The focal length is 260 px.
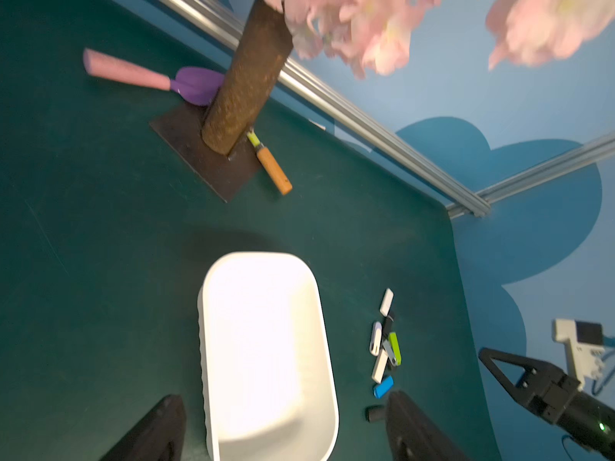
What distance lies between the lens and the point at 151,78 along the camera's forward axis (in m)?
0.345

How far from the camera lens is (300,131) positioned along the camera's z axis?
534 mm

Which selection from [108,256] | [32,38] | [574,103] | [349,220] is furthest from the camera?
[574,103]

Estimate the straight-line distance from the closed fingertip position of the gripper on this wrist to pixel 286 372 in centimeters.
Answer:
29.8

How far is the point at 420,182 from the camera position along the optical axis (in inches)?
29.73

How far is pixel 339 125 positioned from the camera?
0.590m

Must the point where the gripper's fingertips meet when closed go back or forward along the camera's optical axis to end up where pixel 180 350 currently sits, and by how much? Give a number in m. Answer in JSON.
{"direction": "forward", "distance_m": 0.193}

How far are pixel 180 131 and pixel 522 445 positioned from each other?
0.933 metres

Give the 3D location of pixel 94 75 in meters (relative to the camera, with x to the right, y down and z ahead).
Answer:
(-0.264, -0.180, 0.308)

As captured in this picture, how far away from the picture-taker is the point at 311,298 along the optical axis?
14.00 inches

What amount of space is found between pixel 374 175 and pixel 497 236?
0.454 meters

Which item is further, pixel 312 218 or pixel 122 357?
pixel 312 218

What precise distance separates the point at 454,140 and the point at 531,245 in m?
0.359

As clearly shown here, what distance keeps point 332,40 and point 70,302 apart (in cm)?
33.5

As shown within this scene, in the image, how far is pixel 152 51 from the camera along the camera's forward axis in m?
0.378

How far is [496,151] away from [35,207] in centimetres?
89.6

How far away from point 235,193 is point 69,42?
266 millimetres

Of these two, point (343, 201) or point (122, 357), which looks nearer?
point (122, 357)

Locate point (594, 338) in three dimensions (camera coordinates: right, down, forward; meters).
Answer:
(0.388, 0.138, 0.375)

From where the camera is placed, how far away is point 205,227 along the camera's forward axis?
349 millimetres

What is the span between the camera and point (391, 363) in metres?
0.493

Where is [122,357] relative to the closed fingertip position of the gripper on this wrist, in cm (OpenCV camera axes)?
(-18.7, 7.0, 15.8)

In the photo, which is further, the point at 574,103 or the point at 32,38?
the point at 574,103

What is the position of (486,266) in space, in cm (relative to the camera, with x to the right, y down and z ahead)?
(53.4, 10.4, 81.4)

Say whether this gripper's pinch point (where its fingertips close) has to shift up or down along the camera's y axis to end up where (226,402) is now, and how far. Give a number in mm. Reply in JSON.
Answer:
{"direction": "down", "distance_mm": 140}

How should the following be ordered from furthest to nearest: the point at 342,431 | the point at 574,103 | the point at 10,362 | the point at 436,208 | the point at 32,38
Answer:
the point at 436,208 > the point at 574,103 > the point at 342,431 > the point at 32,38 > the point at 10,362

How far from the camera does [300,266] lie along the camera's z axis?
347mm
